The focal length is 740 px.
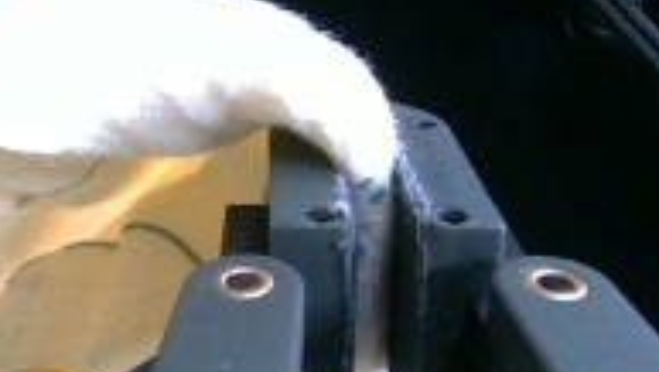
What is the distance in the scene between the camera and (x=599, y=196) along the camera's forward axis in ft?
4.248

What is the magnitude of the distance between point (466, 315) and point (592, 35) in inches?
48.99

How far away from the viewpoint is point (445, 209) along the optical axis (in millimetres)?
83

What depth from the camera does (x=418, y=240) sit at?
0.082 meters

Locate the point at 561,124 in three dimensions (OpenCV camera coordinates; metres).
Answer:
(0.394, -0.107, 1.284)

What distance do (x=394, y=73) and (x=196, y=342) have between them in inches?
52.15

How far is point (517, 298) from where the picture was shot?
0.073 m

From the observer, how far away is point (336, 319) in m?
0.084

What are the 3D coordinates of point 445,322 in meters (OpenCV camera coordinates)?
(0.013, 0.015, 0.084)

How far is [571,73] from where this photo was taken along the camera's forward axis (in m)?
1.254

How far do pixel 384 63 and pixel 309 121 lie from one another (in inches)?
51.03

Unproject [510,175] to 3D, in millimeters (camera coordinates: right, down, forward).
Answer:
(319, -21, 1342)

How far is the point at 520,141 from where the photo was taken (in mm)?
1319

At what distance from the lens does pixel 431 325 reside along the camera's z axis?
0.276 feet

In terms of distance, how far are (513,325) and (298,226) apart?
0.024 meters

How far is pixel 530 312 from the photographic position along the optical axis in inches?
2.79

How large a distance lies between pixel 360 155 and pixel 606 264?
132.5 centimetres
